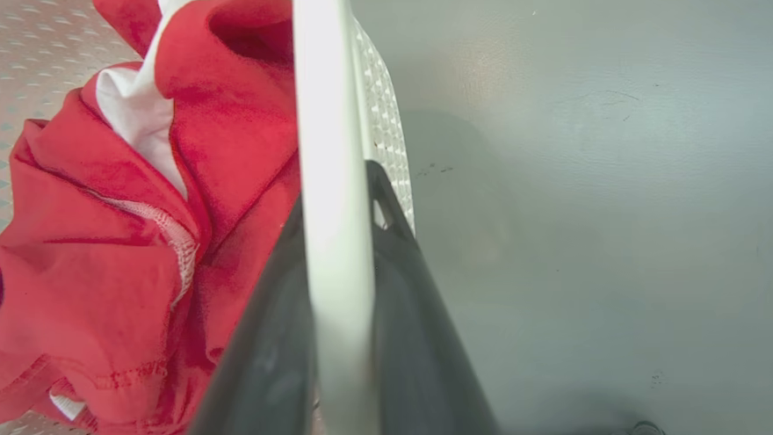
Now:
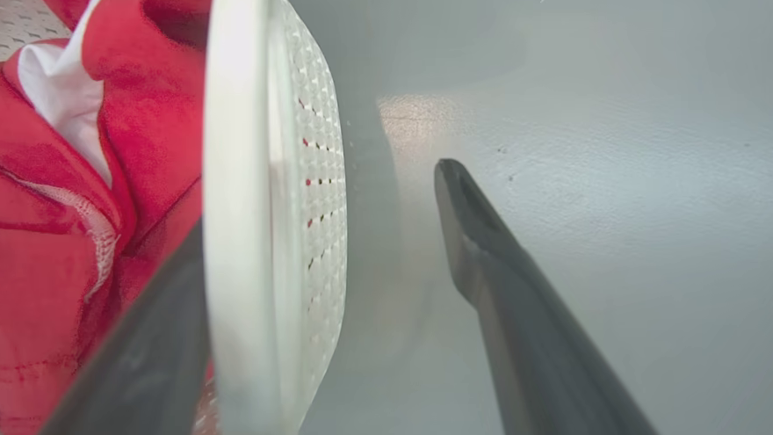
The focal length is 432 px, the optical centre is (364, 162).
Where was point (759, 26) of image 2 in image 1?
out of view
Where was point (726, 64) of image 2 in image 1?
out of view
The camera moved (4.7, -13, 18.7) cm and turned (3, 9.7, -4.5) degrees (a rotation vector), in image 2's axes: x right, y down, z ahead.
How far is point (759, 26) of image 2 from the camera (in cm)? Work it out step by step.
In image 1: out of view, so can't triangulate
Estimated depth ≈ 21.4 cm
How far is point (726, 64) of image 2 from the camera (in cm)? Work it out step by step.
In image 1: out of view, so can't triangulate
Estimated depth ≈ 21.6 cm
